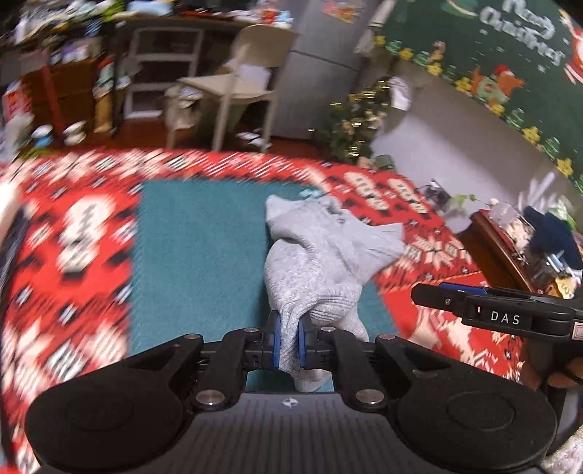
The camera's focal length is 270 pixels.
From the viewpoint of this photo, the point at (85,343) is 188mm away.
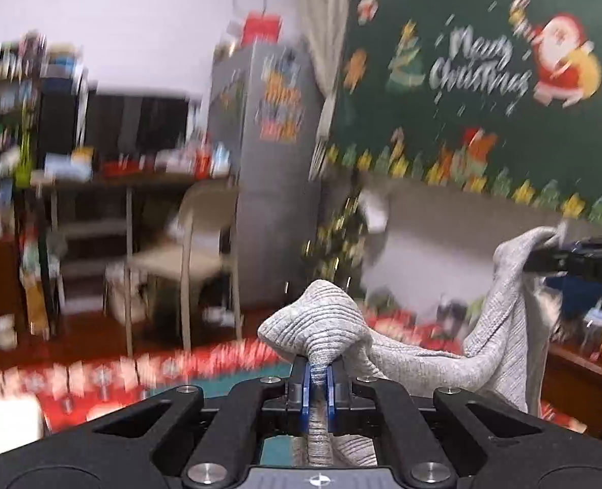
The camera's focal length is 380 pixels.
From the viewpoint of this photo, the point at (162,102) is 1955mm away.
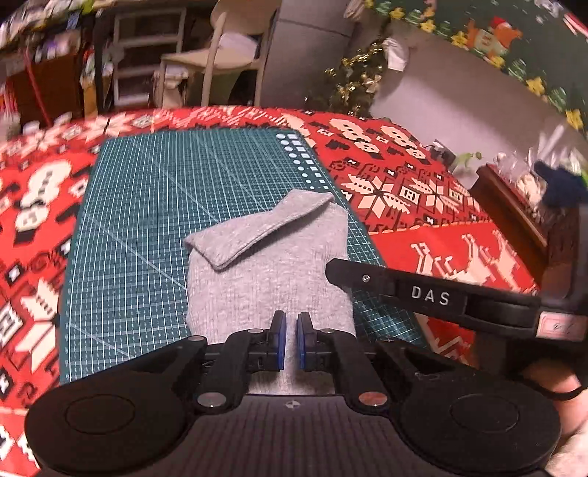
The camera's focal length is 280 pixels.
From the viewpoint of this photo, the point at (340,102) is 1371mm away.
